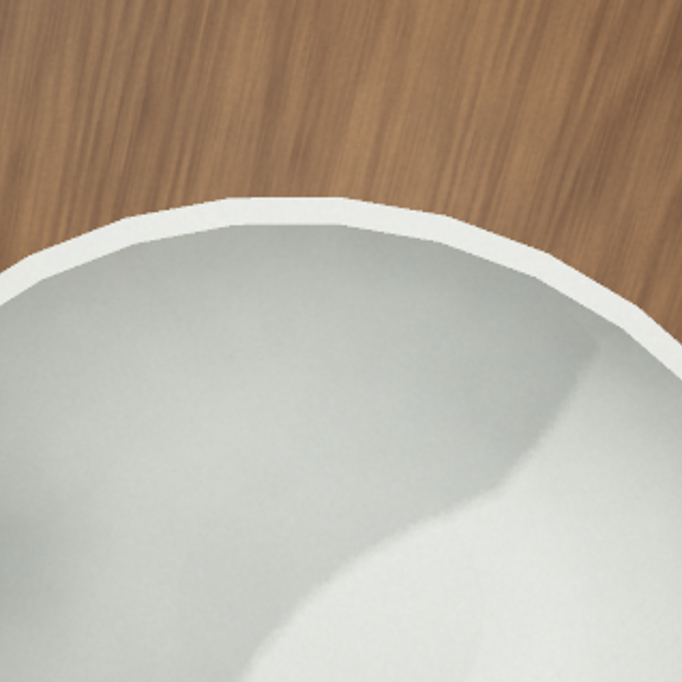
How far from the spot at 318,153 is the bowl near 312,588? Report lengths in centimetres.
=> About 7.7 cm
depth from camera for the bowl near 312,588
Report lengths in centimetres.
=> About 14.7 cm
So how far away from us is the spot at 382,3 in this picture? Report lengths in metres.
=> About 0.141 m
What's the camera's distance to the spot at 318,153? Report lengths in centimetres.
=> About 14.4 cm
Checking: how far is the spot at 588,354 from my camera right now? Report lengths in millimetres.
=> About 108 mm
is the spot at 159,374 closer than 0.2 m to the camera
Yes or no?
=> Yes
